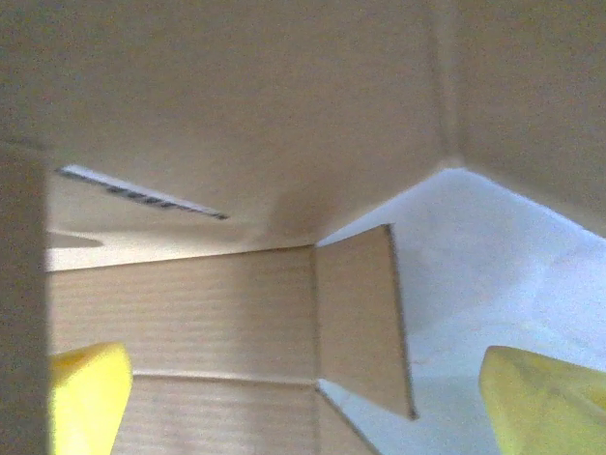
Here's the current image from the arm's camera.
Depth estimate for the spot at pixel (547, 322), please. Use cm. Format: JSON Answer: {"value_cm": 10.6}
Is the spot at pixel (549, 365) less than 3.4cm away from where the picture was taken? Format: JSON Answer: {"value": false}
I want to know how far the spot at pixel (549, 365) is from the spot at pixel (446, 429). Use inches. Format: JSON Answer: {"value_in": 1.8}
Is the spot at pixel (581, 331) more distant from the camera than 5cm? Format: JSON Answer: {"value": true}
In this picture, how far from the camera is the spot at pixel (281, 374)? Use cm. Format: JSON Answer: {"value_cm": 13.5}
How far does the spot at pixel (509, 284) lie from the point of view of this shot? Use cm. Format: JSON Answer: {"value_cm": 11.1}
